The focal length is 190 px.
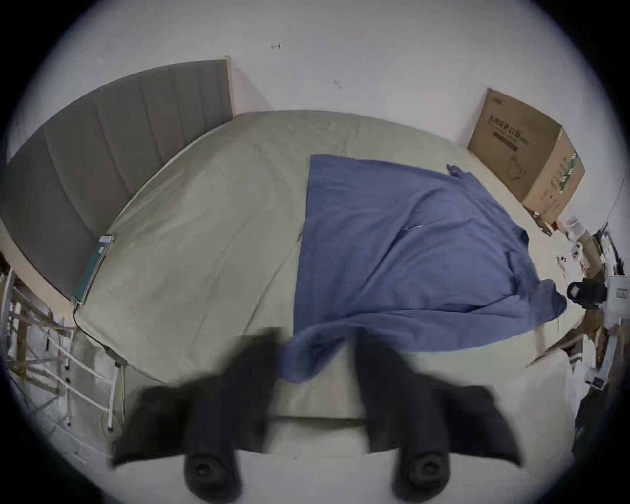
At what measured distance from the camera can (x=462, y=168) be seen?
539mm

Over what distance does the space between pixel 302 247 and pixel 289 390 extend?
0.596 feet

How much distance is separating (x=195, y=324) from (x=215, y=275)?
7.2cm

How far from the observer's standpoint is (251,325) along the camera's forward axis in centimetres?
19.6

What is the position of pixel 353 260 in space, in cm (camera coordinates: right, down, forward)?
(5.3, 1.0, 25.5)

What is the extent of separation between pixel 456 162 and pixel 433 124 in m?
0.480

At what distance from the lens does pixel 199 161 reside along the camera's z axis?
1.411 ft

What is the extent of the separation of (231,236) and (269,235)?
0.198 ft

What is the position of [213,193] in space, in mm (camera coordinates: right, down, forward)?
(-209, -121, 334)

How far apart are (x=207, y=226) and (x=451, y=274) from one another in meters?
0.410

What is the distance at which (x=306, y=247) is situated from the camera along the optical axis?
26.4 centimetres

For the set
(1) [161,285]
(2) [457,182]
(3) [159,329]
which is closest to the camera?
(3) [159,329]

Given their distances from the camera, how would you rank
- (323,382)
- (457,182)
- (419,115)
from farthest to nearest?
(419,115) → (457,182) → (323,382)

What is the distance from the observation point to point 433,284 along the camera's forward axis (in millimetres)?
234

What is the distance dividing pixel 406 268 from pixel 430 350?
0.400ft

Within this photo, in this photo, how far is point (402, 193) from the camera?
0.363m

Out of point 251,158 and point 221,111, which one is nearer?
point 251,158

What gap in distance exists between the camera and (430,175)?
1.421 feet

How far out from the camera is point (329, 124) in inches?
25.28

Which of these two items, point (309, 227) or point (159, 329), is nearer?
point (159, 329)

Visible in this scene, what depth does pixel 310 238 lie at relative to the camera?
0.274 meters

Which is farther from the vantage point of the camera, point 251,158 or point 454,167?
point 454,167

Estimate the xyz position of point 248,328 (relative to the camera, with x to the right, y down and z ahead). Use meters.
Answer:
(-0.076, 0.086, 0.194)
